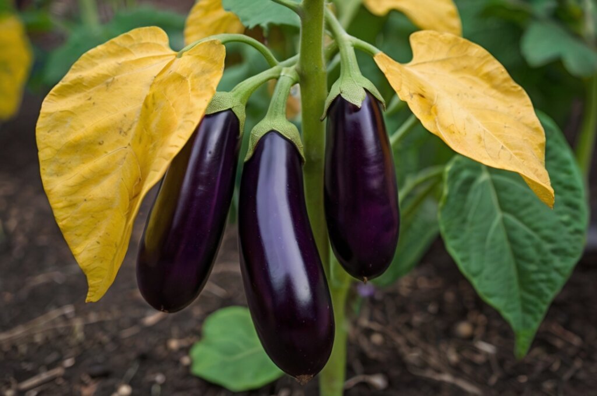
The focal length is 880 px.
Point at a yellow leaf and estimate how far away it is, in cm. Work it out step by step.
Position in the image: (118, 140)
Edges: (87, 299), (164, 32)
Span in pixels = sqrt((164 - 87)**2 + (299 - 32)**2) = 278 px
Physical span ~ 18.0 cm
Depth = focal length * physical span / span in pixels = 880 * 18.0 / 278 = 57.0 cm
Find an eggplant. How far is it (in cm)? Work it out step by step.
Position in the image: (283, 261)
Edges: (263, 136), (302, 381)
Span in pixels = sqrt((302 - 263)**2 + (381 - 136)**2) = 248 px
Physical span ~ 15.5 cm
Depth = focal length * physical span / span in pixels = 880 * 15.5 / 248 = 55.0 cm
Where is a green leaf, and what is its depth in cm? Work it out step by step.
Position in the image: (516, 233)
Edges: (518, 356), (540, 117)
Span in pixels = sqrt((540 - 518)**2 + (356 - 117)**2) = 240 px
Physical span ~ 20.8 cm
Depth = focal length * physical span / span in pixels = 880 * 20.8 / 240 = 76.3 cm
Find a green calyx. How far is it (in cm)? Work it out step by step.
Position in the image: (347, 71)
Edges: (328, 10), (357, 105)
Span in pixels = sqrt((357 - 328)**2 + (105 - 10)**2) = 99 px
Physical span ~ 6.7 cm
Depth = focal length * physical span / span in pixels = 880 * 6.7 / 99 = 59.6 cm
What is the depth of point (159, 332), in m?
1.008
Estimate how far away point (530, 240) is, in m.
0.763
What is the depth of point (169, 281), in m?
0.563
